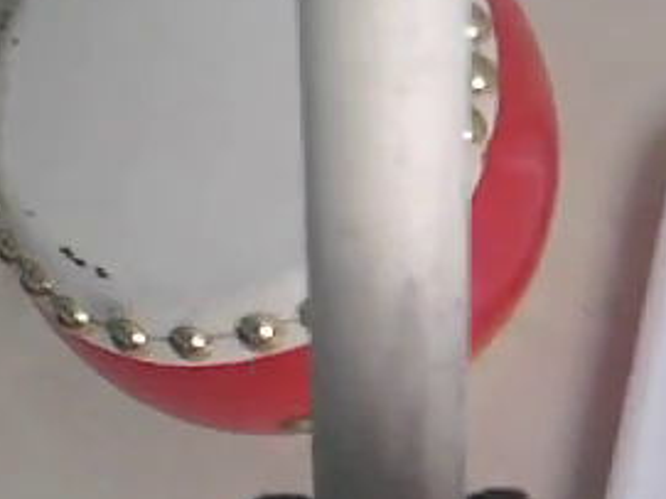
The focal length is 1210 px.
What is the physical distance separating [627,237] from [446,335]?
0.807 feet

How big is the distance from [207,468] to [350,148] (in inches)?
10.50

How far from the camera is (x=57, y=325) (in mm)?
282

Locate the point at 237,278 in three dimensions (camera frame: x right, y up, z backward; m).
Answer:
(-0.019, -0.006, -0.247)

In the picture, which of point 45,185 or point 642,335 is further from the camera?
point 642,335

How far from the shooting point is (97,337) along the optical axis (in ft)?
0.865

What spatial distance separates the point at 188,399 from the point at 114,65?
0.251ft

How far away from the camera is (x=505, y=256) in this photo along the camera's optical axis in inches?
10.90

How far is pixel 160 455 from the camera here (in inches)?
13.97

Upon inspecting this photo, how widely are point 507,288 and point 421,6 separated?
0.656 ft

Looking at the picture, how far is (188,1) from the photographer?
0.268m

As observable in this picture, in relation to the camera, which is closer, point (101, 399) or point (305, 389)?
point (305, 389)

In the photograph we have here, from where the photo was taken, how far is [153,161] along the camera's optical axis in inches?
10.19

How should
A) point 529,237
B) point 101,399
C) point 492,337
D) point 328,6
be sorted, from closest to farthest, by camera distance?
point 328,6
point 529,237
point 492,337
point 101,399

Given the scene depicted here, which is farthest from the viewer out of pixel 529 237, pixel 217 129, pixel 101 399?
pixel 101 399

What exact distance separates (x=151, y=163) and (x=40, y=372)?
0.452 ft

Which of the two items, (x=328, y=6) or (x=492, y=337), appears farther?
(x=492, y=337)

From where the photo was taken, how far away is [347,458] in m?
0.101

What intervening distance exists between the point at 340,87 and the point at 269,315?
156 mm

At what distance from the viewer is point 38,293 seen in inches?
10.45

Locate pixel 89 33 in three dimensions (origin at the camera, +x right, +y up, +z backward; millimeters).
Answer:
(-54, 48, -273)

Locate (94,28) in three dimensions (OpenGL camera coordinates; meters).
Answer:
(-0.053, 0.049, -0.273)

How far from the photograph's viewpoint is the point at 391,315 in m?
0.097
